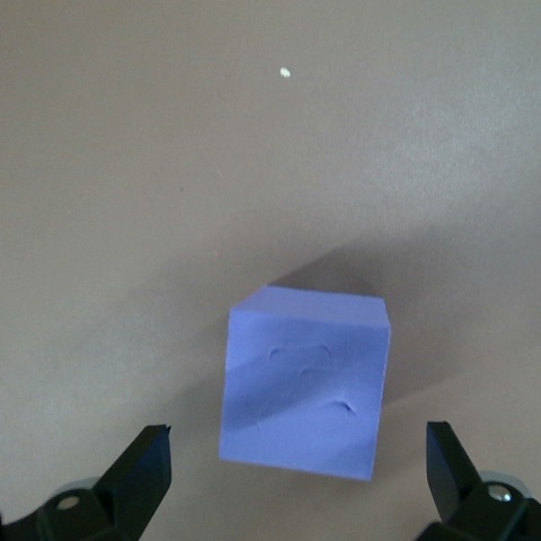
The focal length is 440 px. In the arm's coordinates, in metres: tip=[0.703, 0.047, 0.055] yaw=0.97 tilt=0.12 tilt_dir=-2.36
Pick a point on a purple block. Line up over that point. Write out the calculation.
Purple block: at (308, 384)
Where the gripper would land: (299, 428)
Gap right in the image ≈ 0.004 m
Gap up in the image ≈ 0.017 m
Image right, in the arm's axes = (cos(yaw), sin(yaw)) = (cos(0.97), sin(0.97)) = (0.565, 0.825)
Image up, in the arm's axes = (-sin(yaw), cos(yaw)) = (-0.825, 0.565)
Move = gap right · image right + gap up · image up = 0.004 · (0.565, 0.825) + 0.017 · (-0.825, 0.565) = (-0.012, 0.013) m
Target = tip + move = (0.703, 0.047) + (-0.012, 0.013) = (0.691, 0.060) m
Length of the move = √((-0.012)² + 0.013²) = 0.018 m
Lined up already (within 0.02 m)? 0.018 < 0.02, so yes
